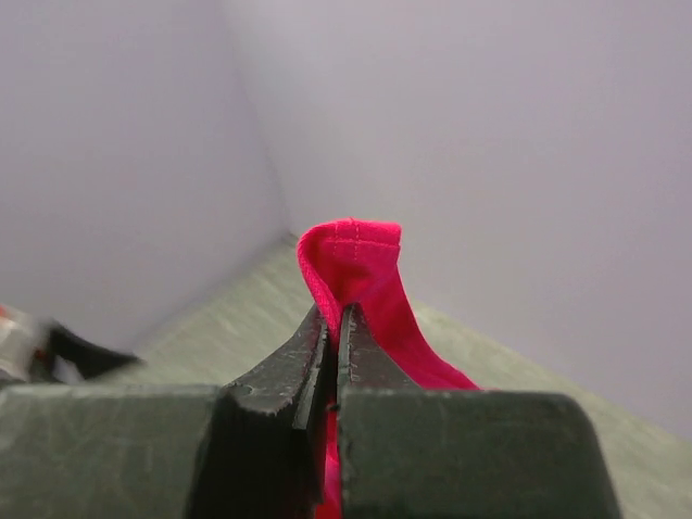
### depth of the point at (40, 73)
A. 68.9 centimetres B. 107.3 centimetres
A. 68.9 centimetres

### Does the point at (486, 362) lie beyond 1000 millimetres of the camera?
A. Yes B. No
B. No

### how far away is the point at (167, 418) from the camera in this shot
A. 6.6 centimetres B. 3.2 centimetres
B. 3.2 centimetres

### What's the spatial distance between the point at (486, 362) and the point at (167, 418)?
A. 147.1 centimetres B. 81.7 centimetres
B. 81.7 centimetres

